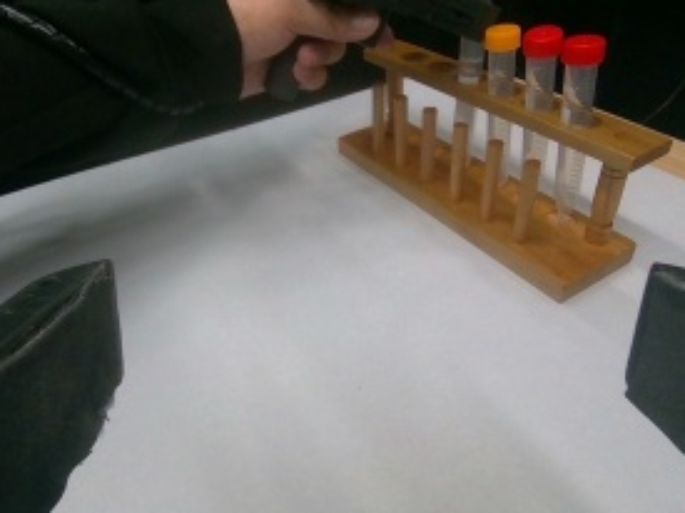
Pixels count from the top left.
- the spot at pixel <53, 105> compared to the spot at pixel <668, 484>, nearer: the spot at pixel <668, 484>
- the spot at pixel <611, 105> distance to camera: 151.2cm
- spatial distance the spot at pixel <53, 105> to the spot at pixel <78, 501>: 21.3cm
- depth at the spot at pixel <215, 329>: 31.9cm
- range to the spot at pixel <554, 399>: 27.3cm
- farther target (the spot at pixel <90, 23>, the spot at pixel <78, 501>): the spot at pixel <90, 23>
